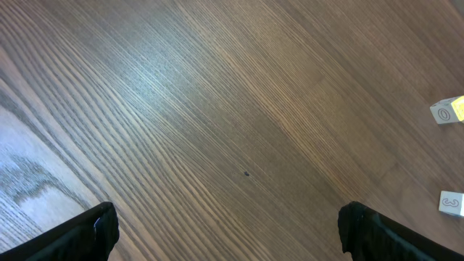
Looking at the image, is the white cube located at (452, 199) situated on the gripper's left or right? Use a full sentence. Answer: From the hand's current position, the white cube located at (452, 199) is to the right.
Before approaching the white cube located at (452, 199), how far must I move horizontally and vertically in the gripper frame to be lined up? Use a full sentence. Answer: The alignment correction needed for the white cube located at (452, 199) in the gripper frame is 0.313m to the right and 0.161m down.
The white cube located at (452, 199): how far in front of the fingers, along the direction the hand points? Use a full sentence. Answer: Only counting the approach direction, the white cube located at (452, 199) is forward of the fingertip plane by 0.186m.
